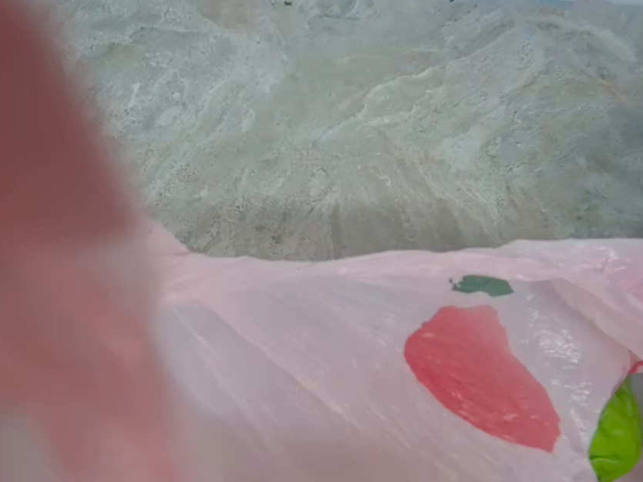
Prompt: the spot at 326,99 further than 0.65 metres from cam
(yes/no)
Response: No.

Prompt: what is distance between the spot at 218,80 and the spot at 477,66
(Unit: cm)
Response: Approximately 21.5 centimetres.

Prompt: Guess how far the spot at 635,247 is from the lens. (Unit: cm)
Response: Approximately 17.0 centimetres.

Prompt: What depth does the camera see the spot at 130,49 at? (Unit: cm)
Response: Approximately 40.6 centimetres.

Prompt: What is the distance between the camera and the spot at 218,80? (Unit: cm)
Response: Approximately 39.9 centimetres.

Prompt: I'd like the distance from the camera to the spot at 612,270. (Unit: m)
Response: Approximately 0.166 metres.

